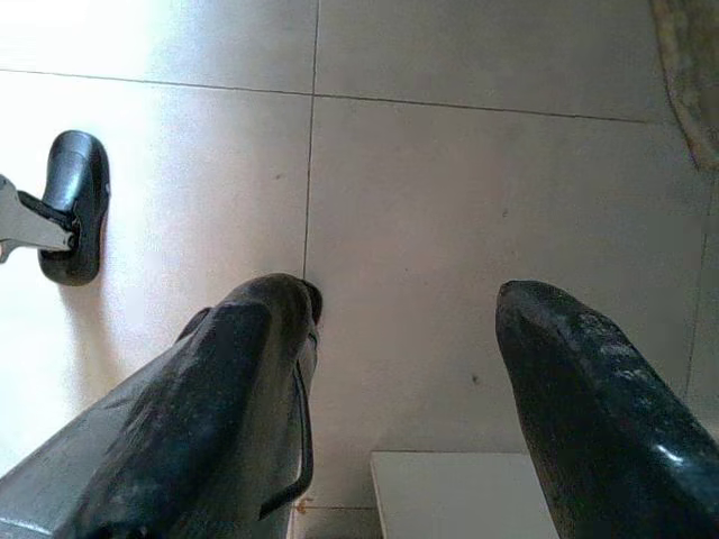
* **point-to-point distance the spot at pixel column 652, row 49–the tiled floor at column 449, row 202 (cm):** 35.4
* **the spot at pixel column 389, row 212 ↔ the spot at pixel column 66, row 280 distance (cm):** 42.6
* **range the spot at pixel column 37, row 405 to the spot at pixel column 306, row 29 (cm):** 62.0
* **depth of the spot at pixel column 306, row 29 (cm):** 59.6
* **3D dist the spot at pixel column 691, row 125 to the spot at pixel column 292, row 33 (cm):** 57.7
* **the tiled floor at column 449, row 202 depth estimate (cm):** 61.7
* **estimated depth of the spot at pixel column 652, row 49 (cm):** 62.8
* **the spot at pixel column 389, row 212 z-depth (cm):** 61.3
